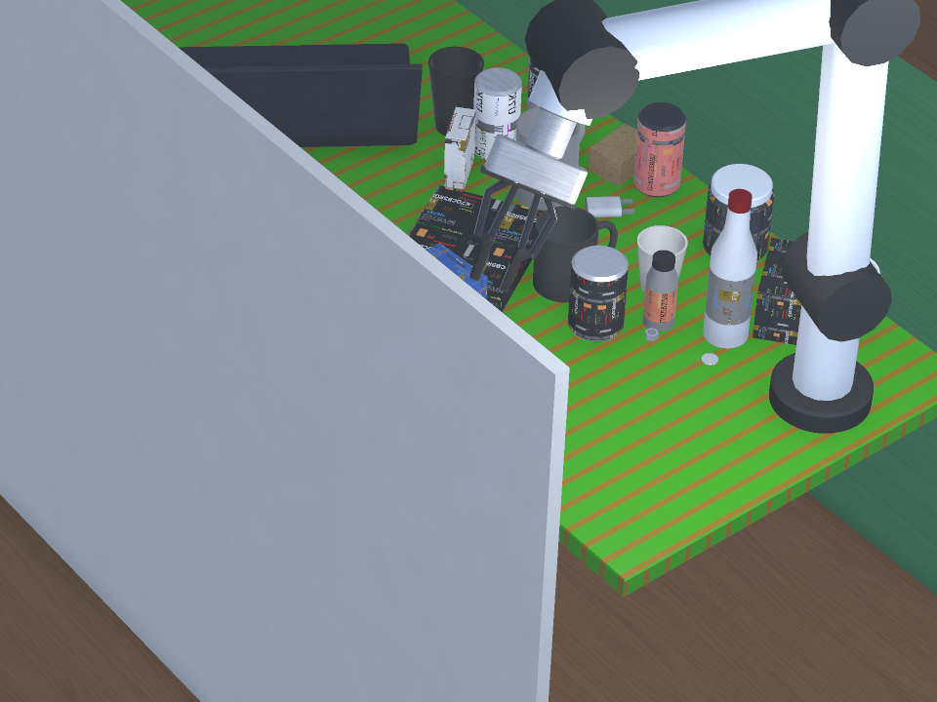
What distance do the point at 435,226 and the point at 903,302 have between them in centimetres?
78.8

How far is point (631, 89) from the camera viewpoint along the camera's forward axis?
3453 millimetres

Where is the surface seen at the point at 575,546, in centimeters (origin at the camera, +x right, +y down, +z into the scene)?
(13.1, 24.0, 365.3)

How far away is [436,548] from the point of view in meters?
3.64

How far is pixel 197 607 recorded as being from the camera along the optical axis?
431.3cm

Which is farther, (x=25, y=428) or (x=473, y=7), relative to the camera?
(x=473, y=7)

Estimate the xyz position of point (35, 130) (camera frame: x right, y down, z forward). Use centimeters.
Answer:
(-59.4, -30.3, 408.9)

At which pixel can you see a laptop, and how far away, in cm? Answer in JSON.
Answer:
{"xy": [324, 91], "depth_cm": 408.1}

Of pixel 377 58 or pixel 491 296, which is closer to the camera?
pixel 491 296

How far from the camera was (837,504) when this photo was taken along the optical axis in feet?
15.65

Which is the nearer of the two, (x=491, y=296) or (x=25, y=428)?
(x=491, y=296)

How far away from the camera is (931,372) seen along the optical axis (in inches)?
153.37

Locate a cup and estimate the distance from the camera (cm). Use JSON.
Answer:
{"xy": [453, 82], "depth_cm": 418.0}

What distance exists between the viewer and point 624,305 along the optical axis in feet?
12.83

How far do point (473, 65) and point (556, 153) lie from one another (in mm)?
793

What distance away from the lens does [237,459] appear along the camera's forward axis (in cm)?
399.6

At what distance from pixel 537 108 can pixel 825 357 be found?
618mm

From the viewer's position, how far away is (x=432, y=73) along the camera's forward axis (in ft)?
13.75

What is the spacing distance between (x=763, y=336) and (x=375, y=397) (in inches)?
23.80
